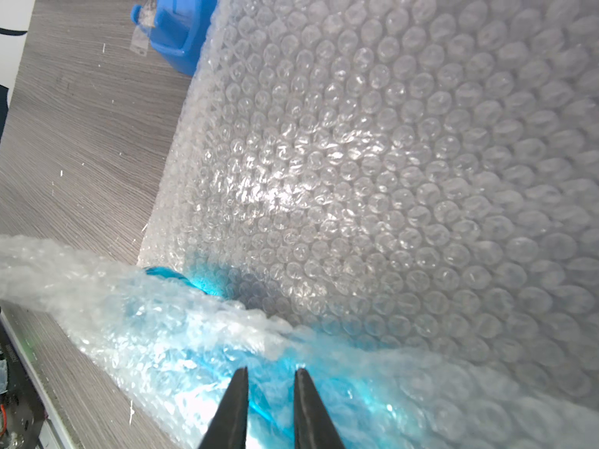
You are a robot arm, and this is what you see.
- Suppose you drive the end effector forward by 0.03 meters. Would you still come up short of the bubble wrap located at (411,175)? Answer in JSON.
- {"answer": true}
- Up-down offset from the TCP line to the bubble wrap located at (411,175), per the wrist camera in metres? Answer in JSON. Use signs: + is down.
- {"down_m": -0.06}
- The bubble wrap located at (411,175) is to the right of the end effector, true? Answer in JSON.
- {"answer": true}
